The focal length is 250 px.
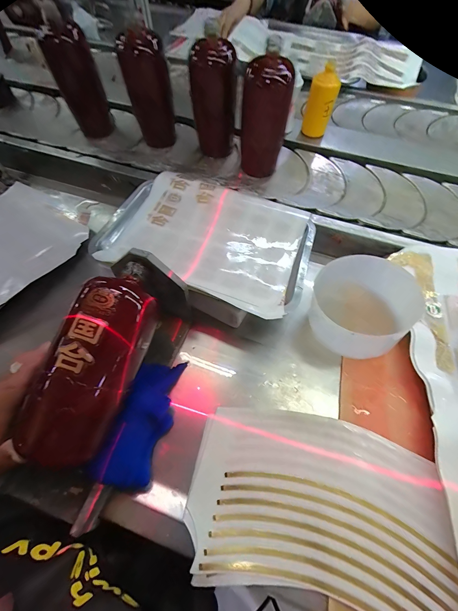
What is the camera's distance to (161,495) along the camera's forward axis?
0.266 meters

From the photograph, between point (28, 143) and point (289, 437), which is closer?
point (289, 437)

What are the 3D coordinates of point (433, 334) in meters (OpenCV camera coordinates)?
(0.288, 0.041, 0.351)

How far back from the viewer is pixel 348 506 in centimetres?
26.4

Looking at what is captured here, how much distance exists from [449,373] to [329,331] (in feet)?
0.537

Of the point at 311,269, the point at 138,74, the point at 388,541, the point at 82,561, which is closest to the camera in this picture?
the point at 82,561

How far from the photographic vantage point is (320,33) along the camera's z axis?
74.8cm

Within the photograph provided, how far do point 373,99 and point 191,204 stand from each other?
616 millimetres

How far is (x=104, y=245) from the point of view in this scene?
354mm

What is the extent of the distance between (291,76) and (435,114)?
1.612 feet

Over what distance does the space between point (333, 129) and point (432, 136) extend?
0.241 metres

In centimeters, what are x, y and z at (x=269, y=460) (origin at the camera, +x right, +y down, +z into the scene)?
(4.7, 18.0, 28.9)

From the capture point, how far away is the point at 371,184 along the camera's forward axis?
501 mm

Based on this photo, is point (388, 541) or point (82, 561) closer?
point (82, 561)

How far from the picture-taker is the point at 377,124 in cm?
60.1

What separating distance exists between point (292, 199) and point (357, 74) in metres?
0.457

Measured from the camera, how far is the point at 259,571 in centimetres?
23.8

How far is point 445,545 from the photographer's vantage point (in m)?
0.239

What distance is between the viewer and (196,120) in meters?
0.482

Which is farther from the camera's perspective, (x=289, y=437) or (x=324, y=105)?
(x=324, y=105)

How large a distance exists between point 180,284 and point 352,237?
31.8 centimetres

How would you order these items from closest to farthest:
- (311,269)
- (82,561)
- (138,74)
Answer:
(82,561)
(311,269)
(138,74)

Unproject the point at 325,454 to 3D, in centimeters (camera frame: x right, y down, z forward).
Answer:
(11.2, 17.4, 29.1)
